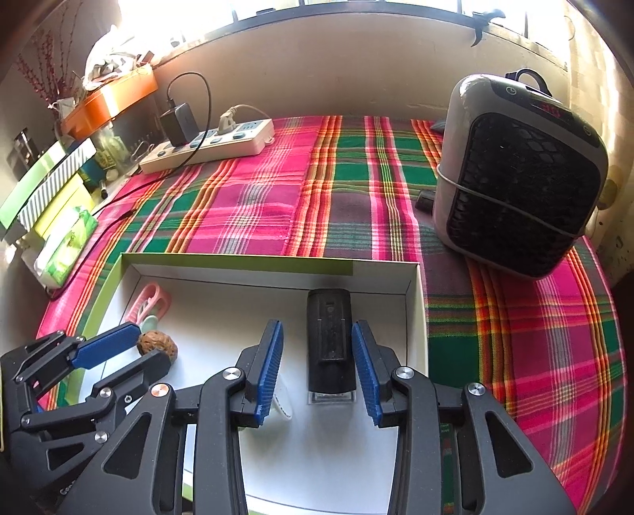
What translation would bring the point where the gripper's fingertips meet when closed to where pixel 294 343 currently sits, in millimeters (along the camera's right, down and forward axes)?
(-14, 11, 15)

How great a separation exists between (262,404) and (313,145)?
0.303 metres

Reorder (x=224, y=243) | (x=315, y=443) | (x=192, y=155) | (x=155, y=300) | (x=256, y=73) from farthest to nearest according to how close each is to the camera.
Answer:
(x=256, y=73)
(x=192, y=155)
(x=224, y=243)
(x=155, y=300)
(x=315, y=443)

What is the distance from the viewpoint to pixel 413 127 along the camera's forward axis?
309 millimetres

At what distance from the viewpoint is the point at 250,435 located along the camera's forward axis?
0.372ft

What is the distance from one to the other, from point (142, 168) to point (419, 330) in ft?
1.592

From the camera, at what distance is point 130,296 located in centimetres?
18.0

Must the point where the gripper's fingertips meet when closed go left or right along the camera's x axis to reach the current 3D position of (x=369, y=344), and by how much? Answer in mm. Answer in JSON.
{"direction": "right", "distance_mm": 22}

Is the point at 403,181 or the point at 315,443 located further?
the point at 403,181

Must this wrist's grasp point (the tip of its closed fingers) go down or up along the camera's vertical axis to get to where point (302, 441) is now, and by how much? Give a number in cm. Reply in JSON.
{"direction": "down", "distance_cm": 6.0}

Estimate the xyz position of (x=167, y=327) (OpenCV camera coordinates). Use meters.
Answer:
(-0.115, 0.048, 0.161)

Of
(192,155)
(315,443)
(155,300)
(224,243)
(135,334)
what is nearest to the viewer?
(315,443)

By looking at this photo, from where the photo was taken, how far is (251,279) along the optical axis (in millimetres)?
164

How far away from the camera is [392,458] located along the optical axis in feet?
0.315

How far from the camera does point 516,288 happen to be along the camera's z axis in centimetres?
14.2

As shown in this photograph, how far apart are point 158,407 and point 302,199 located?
0.205 m

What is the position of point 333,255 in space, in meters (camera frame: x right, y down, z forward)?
(0.013, -0.008, 0.182)

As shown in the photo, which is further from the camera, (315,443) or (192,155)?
(192,155)

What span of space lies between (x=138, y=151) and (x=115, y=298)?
1.467 feet

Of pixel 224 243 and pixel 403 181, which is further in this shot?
pixel 403 181

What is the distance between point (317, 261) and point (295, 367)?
6.4 cm

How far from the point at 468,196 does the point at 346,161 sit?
169 millimetres

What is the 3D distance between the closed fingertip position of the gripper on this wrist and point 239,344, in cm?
5.6

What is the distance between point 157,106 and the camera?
1.322 ft

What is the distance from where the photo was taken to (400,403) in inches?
2.65

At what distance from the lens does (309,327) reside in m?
0.132

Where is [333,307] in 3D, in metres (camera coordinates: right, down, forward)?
(0.010, 0.023, 0.133)
